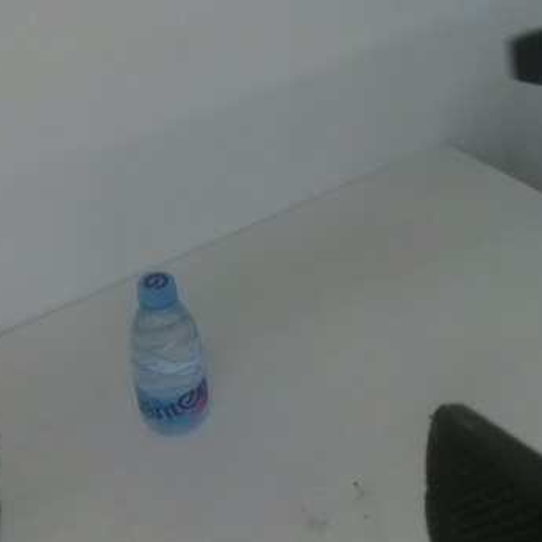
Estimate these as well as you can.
(1) Is the bottle at x=166, y=344 to the gripper's left or to its right?
Solution: For the bottle at x=166, y=344, it's left.
(2) Suppose you drive the end effector forward by 90cm. Would you still come up short of the bottle at x=166, y=344? Answer yes or no.
Solution: no
